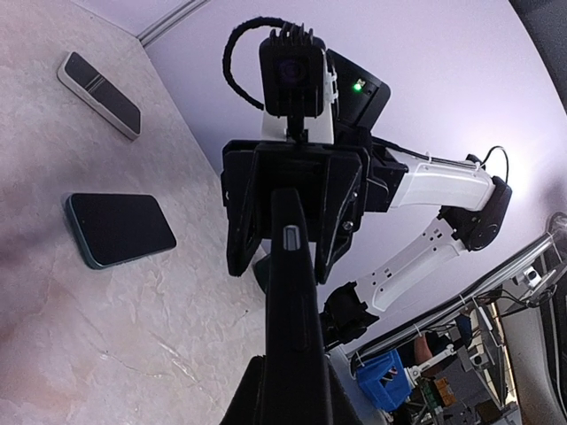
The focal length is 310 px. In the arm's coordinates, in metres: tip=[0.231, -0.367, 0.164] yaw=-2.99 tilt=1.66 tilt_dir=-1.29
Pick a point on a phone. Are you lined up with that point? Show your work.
Phone: at (119, 227)
Where the gripper would land if lowered straight down: below the picture
Error right in the picture ~ -0.073 m
Error up in the picture ~ 0.181 m
Picture right, in the arm's axes = (cos(yaw), sin(yaw)) = (cos(-2.99), sin(-2.99)) = (-0.989, -0.151)
Picture up, in the arm's axes = (-sin(yaw), cos(yaw)) = (0.151, -0.989)
Move = error right * picture right + error up * picture up = -0.073 * (-0.989, -0.151) + 0.181 * (0.151, -0.989) = (0.100, -0.168) m
Target = tip + move = (0.231, -0.367) + (0.100, -0.168) = (0.331, -0.535) m
Distance to move = sqrt(0.100**2 + (-0.168)**2) = 0.196 m
Lined up (within 0.02 m)? 0.196 >= 0.02, so no
